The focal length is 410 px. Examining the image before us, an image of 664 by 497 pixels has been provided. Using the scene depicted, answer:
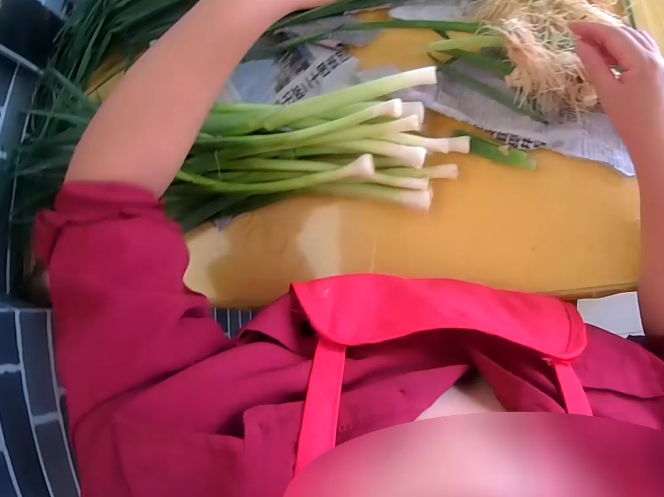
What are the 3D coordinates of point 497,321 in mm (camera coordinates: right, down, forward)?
(107, 50, 248)

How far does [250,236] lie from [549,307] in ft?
0.942

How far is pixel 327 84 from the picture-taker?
389 mm

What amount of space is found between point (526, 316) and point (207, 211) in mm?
314

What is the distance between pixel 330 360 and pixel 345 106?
0.206 m

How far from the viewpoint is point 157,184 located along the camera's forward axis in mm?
294

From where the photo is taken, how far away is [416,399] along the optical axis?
0.210 m

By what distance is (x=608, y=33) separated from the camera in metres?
0.221

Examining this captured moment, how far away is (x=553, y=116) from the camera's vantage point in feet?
1.060

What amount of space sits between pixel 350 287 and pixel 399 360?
7.2cm

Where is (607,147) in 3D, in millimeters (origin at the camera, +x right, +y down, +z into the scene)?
(251, -93, 303)

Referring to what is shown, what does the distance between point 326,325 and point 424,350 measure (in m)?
0.064

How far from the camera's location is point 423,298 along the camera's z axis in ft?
0.865

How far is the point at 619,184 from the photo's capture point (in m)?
0.308

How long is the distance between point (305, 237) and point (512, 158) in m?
0.208

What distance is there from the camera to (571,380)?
21.7 centimetres

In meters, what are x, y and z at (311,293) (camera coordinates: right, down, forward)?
(-0.015, 0.032, 0.286)

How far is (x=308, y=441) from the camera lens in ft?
0.611
